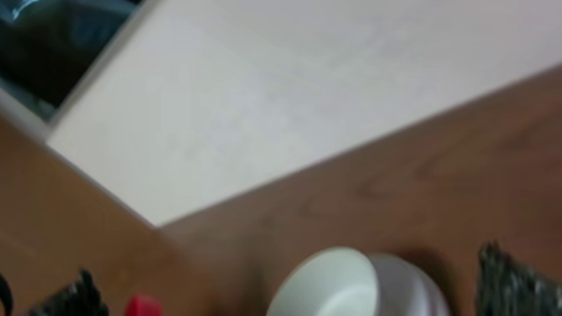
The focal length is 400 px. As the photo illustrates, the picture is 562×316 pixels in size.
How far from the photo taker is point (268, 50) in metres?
0.57

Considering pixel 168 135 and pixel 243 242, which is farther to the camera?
pixel 168 135

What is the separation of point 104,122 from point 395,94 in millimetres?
594

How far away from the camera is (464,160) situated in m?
0.45

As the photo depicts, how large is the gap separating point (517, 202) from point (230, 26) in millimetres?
414

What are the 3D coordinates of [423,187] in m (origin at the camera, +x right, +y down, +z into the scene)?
(0.166, 0.035, 0.471)

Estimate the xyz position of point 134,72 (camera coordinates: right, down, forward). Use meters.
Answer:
(-0.255, -0.149, 0.695)

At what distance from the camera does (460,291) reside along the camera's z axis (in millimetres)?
350

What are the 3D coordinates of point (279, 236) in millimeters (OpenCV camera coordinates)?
(-2, 120, 621)

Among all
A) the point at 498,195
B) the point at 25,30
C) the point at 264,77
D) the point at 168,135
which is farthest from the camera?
the point at 25,30

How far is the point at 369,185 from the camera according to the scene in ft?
1.80

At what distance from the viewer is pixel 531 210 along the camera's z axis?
1.164ft

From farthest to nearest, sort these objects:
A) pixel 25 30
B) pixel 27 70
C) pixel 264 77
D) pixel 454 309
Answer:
pixel 27 70, pixel 25 30, pixel 264 77, pixel 454 309

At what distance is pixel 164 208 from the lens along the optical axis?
1.00 m

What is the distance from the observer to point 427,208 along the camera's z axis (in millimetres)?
443

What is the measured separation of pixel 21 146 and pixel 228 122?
0.56 m

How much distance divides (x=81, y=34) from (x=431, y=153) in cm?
70.9

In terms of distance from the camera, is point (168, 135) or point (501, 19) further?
point (168, 135)

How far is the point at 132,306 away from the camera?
441 millimetres

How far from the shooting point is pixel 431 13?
18.13 inches

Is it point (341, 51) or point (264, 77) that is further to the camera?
point (264, 77)

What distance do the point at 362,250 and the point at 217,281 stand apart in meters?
0.29

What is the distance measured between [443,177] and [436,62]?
5.81 inches
